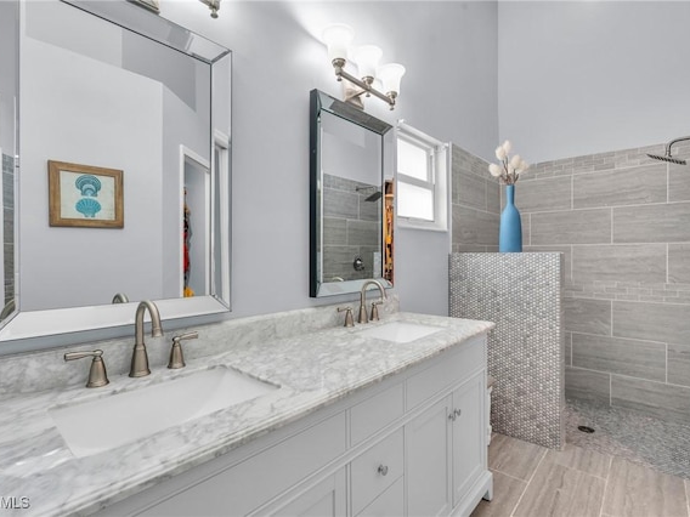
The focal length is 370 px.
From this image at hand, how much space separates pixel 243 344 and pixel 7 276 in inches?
27.5

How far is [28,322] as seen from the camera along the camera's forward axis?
0.89 metres

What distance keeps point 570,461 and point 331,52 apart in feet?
8.30

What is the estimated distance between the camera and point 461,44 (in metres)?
2.88

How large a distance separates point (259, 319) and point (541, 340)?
71.1 inches

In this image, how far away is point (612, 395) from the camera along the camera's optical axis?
2907mm

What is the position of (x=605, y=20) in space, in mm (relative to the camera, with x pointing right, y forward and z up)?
(2038, 2951, 1871)

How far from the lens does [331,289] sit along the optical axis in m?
1.72

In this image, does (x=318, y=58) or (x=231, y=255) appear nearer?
(x=231, y=255)

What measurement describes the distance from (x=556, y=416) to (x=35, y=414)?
2.53m

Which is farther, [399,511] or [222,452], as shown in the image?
[399,511]

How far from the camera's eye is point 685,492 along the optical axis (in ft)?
6.16

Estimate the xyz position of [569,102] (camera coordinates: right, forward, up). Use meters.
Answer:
(1.87, 3.13, 1.30)

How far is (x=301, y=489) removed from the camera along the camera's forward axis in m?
0.86

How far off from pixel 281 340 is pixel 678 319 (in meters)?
2.87

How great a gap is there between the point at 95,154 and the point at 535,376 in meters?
2.50

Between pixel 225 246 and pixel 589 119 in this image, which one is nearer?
pixel 225 246

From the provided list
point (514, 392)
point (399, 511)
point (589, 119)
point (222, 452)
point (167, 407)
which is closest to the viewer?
point (222, 452)

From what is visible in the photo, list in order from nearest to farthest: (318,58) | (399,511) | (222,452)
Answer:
(222,452)
(399,511)
(318,58)

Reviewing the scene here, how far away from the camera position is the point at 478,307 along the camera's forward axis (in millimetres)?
2584

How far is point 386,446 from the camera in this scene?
1.15 m

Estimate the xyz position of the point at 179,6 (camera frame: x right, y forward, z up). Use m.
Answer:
(-0.54, 1.18, 0.82)

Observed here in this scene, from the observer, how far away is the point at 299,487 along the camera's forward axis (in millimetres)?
857
